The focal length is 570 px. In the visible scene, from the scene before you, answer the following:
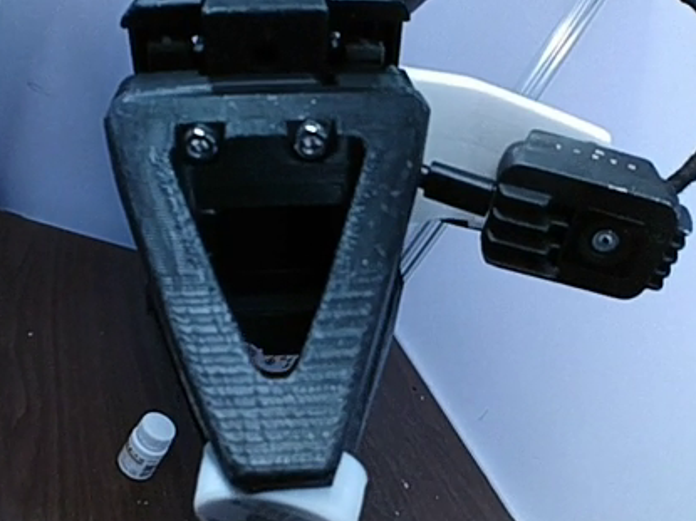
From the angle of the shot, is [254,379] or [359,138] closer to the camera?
[254,379]

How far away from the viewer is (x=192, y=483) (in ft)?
1.533

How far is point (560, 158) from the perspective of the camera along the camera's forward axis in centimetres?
13.6

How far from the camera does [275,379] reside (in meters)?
0.081

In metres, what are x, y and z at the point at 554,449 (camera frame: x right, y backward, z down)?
(0.287, -0.726, 0.261)

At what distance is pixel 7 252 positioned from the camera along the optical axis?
55.5 cm

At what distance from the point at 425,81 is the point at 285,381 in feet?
0.315

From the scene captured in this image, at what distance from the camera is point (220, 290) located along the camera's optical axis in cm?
8.9

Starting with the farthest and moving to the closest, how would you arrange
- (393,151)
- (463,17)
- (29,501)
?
(463,17), (29,501), (393,151)

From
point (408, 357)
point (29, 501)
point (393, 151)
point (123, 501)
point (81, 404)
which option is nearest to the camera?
point (393, 151)

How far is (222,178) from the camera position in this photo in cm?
11.0

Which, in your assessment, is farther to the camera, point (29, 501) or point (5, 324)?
point (5, 324)

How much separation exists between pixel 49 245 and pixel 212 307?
62.3cm

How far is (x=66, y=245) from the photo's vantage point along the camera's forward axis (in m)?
0.635

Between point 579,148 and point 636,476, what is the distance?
649mm

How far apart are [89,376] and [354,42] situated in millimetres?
475

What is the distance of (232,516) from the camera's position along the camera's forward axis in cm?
8.1

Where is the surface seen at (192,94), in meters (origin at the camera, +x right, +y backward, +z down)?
(-0.031, -0.109, -0.034)

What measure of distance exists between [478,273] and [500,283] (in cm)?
4.9

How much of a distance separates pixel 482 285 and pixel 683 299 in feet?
1.100

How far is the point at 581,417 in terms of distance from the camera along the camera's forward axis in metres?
0.710

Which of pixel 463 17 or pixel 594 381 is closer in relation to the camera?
pixel 594 381

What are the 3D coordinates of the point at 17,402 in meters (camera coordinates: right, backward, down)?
(-0.278, -0.415, 0.122)
